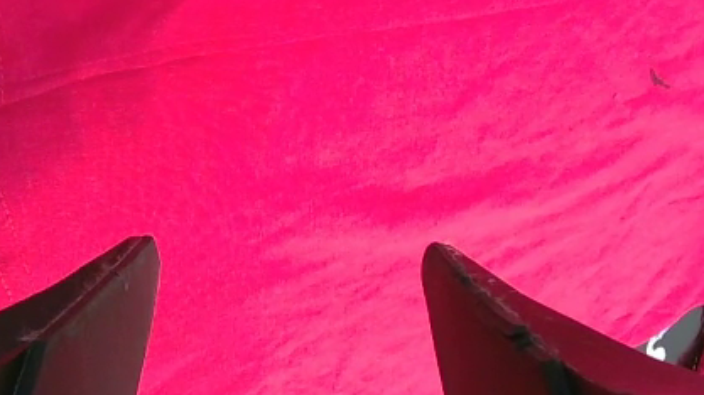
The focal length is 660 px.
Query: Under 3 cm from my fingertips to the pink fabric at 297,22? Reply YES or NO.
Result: NO.
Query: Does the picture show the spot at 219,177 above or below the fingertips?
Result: Above.
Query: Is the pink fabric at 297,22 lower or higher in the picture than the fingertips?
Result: Higher.
